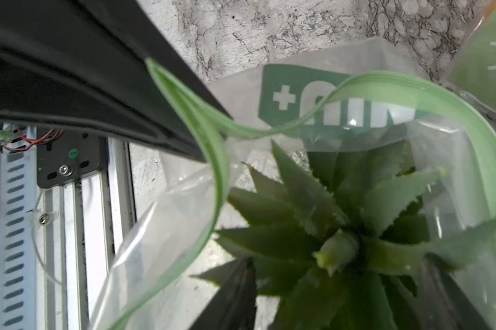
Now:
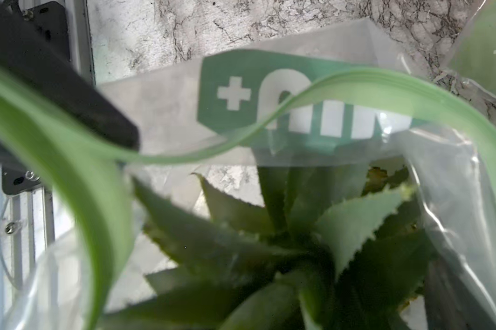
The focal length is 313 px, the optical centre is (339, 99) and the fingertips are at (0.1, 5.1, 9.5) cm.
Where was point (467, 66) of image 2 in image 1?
[464, 80]
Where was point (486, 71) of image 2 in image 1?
[481, 85]
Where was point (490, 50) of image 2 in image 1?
[484, 66]
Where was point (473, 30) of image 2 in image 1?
[470, 48]
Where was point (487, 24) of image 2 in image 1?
[482, 43]
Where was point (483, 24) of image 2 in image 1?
[479, 43]
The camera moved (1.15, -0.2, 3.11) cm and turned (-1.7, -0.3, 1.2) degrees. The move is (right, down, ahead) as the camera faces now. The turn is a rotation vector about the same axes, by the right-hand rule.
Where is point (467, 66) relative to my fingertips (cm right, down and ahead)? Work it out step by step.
Match in image 1: (464, 80)
Lens distortion: small
With the camera's turn undone = (464, 80) rotated by (1.7, 0.3, -1.2) degrees = (466, 68)
Shift in y = 68 − 66 = 2 px, too small to triangulate
Depth by eye ≈ 27.7 cm
Right of the camera ≈ 11.4 cm
Down from the camera ≈ -2.7 cm
From the fingertips = (right, down, depth) − fingertips = (11.4, -2.7, 27.7) − (0.1, 5.1, 9.5) = (11.3, -7.8, 18.2) cm
Is that point where the fingertips would close? no
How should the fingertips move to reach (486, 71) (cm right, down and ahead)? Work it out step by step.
Match in image 1: (481, 85)
Lens distortion: small
With the camera's turn undone = (481, 85) rotated by (1.7, 0.3, -1.2) degrees = (483, 73)
Shift in x = 483 − 486 = -3 px, too small to triangulate
Depth by eye ≈ 27.2 cm
Right of the camera ≈ 12.8 cm
Down from the camera ≈ -2.2 cm
From the fingertips = (right, down, depth) − fingertips = (12.8, -2.2, 27.2) − (0.1, 5.1, 9.5) = (12.7, -7.3, 17.7) cm
Is that point where the fingertips would close? no
